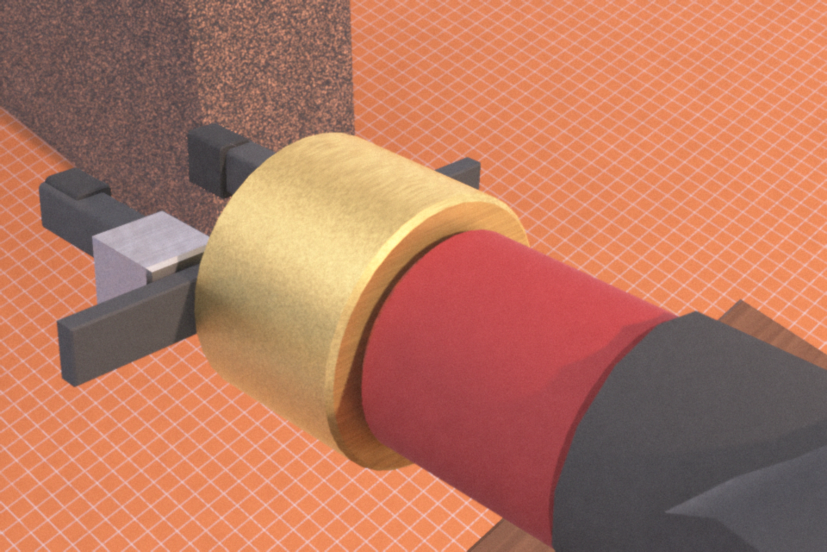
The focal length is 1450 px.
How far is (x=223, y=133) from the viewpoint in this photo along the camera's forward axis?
0.410 m

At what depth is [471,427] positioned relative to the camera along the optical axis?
0.962ft

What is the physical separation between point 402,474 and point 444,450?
1.235 meters

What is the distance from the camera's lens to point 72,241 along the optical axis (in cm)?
37.7

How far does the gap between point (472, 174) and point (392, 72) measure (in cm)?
157.3

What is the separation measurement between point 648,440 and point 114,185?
156.4cm

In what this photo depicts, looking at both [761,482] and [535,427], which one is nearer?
[761,482]

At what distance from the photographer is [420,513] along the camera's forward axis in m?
1.492

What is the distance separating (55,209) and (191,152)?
1.93 inches

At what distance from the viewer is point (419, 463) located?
0.316 m

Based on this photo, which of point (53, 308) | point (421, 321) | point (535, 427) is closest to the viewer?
point (535, 427)

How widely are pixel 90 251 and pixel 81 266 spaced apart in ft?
4.532

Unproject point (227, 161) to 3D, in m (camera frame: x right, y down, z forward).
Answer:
(-0.052, -0.032, 0.404)

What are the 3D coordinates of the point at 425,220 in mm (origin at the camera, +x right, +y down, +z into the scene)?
(3, -12, 314)

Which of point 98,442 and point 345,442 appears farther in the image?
point 98,442

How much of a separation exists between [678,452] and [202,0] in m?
1.205

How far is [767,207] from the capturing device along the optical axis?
70.35 inches

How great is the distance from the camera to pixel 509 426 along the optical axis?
0.287m

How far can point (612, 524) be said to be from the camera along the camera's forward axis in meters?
0.268

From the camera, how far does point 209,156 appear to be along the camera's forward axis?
16.00 inches

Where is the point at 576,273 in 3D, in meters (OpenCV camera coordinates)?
(0.035, 0.000, 0.308)

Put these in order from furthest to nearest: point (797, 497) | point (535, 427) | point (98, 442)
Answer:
1. point (98, 442)
2. point (535, 427)
3. point (797, 497)

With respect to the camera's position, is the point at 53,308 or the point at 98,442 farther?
the point at 53,308
